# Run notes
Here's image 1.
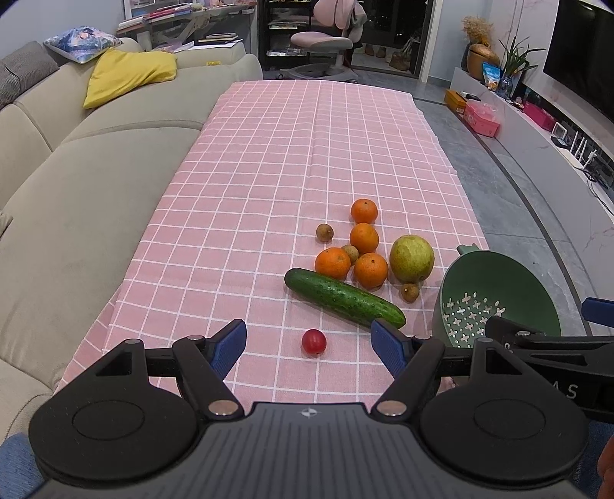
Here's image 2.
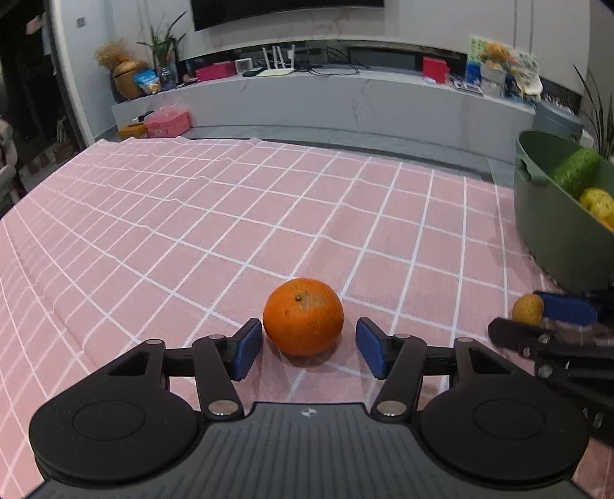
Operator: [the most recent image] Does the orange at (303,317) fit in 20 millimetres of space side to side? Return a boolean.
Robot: false
